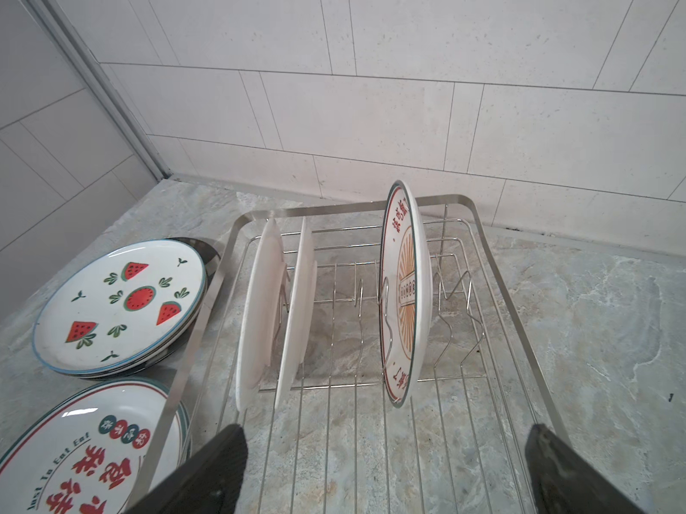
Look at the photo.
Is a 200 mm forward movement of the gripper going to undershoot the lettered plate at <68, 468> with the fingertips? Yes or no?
no
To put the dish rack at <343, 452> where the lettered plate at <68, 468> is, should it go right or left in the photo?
left
